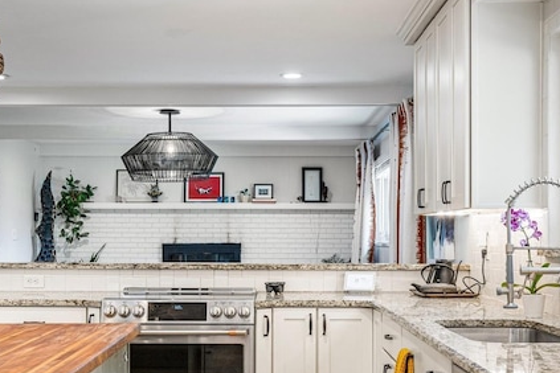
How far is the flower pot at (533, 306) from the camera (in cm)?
259.4
